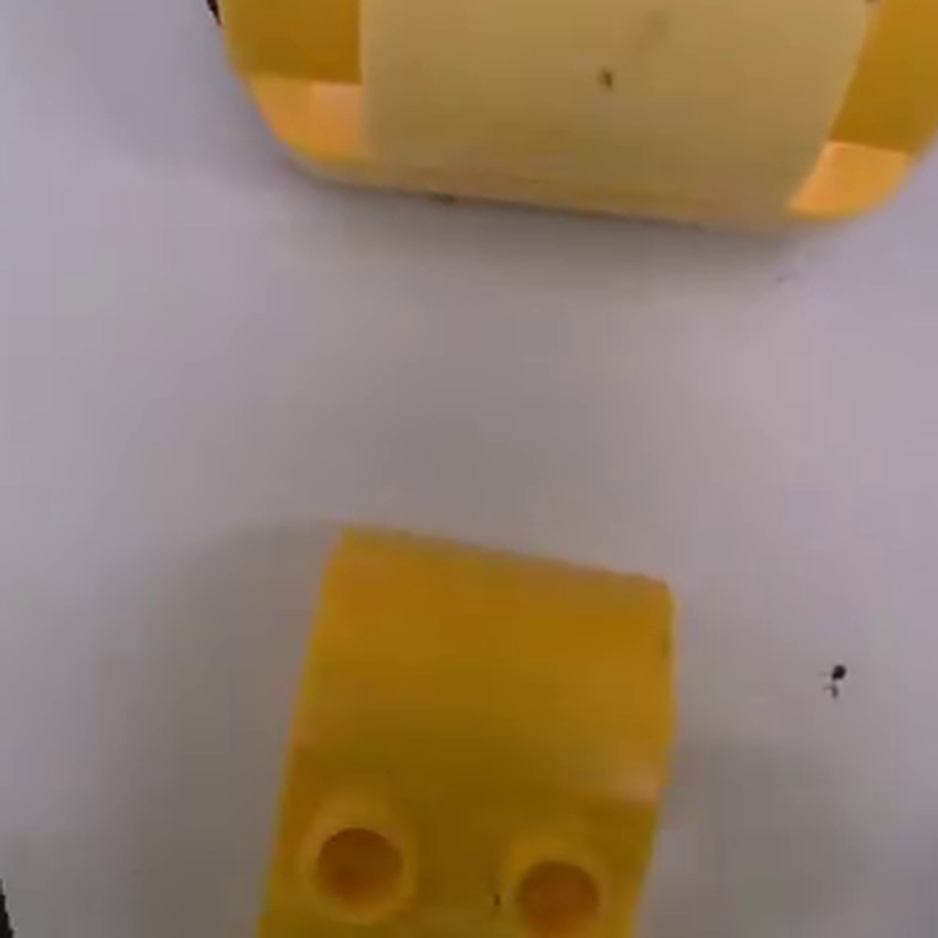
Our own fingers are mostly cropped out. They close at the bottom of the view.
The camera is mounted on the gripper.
[INFO] tool tip to the car at (618, 44) (cm): 7.2
[INFO] Up/down (gripper camera) from the tool axis to the studded yellow block at (470, 882): up
[INFO] the studded yellow block at (470, 882) lateral offset relative to the gripper (cm; use signs: + is right): -0.3
[INFO] distance from camera to the studded yellow block at (470, 882) (cm): 8.5
